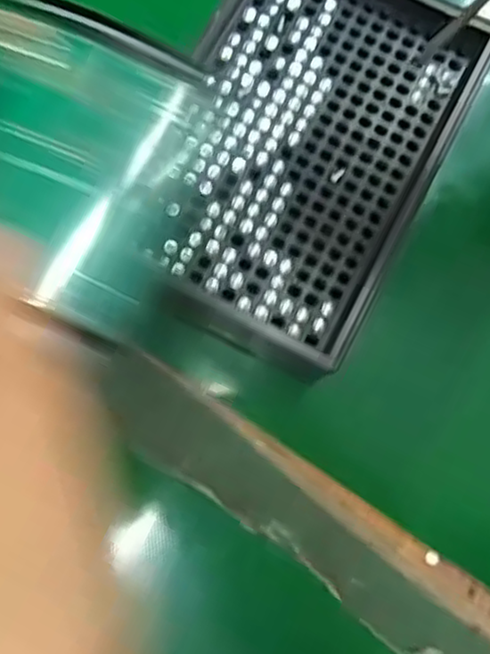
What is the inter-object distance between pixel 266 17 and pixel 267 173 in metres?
0.060

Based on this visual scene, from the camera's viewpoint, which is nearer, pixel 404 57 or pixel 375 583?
pixel 375 583

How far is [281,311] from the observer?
227 mm

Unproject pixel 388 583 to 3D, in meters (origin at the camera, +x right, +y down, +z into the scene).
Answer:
(0.043, 0.079, 0.229)

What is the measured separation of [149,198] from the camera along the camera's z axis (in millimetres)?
228

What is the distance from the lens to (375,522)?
0.235 metres

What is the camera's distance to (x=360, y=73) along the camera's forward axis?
25.1 cm

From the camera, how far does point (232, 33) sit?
245mm

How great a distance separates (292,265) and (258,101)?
0.060m

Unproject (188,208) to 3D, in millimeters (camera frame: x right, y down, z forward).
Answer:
(-19, -40, 231)

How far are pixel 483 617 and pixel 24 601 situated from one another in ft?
0.597

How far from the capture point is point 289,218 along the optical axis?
0.235m

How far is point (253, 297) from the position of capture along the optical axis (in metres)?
0.226

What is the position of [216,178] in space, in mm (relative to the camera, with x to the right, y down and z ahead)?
(-10, -50, 234)

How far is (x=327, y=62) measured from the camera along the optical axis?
0.817ft

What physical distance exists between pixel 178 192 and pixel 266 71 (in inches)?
2.16

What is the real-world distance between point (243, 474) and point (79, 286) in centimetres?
10.8

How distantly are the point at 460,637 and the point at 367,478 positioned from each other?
0.664 feet

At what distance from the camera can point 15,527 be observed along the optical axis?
95 millimetres
